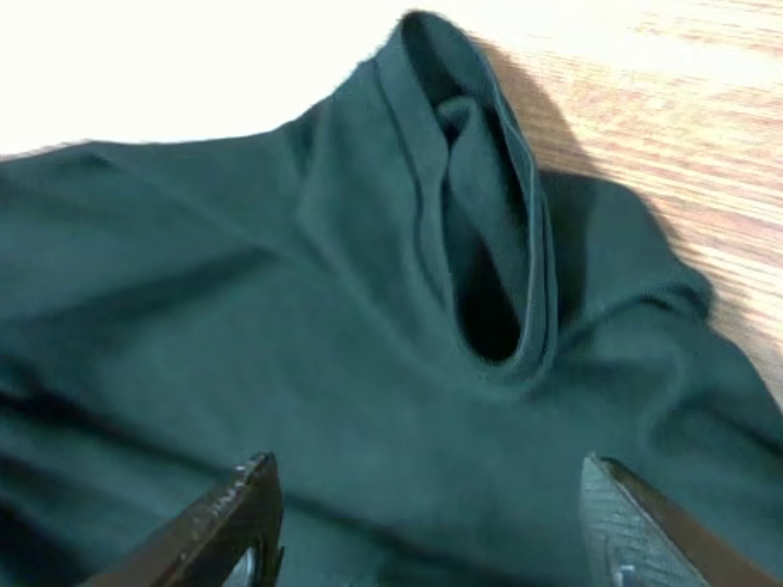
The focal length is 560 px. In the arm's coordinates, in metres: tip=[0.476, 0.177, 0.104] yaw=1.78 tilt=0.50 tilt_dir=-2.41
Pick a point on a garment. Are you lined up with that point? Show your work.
Garment: pixel (348, 297)
Spot straight below the gripper: (522, 379)
Gap right in the image ≈ -0.072 m
Gap up in the image ≈ 0.028 m
Image right, in the arm's axes = (cos(yaw), sin(yaw)) = (cos(1.78), sin(1.78)) = (-0.208, 0.978)
Image up, in the arm's axes = (-sin(yaw), cos(yaw)) = (-0.978, -0.208)
Move = gap right · image right + gap up · image up = -0.072 · (-0.208, 0.978) + 0.028 · (-0.978, -0.208) = (-0.012, -0.076) m
Target = tip + move = (0.476, 0.177) + (-0.012, -0.076) = (0.464, 0.101) m
Length of the move = √((-0.012)² + (-0.076)²) = 0.077 m
Lined up (within 0.02 m)? 0.077 ≥ 0.02, so no
